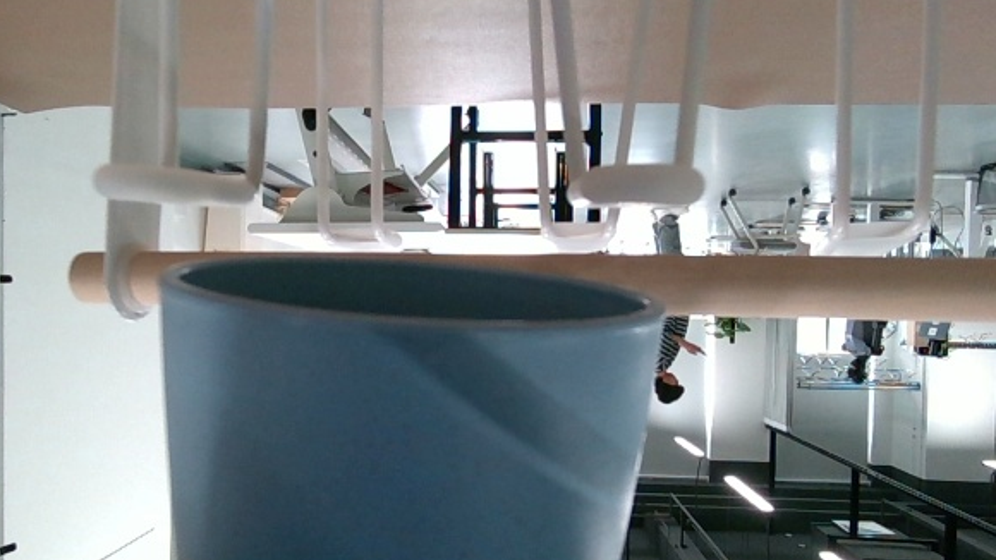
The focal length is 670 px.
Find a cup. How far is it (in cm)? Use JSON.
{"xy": [406, 440], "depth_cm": 7.8}
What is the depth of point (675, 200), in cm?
11.3
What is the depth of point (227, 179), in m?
0.146
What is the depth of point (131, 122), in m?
0.132
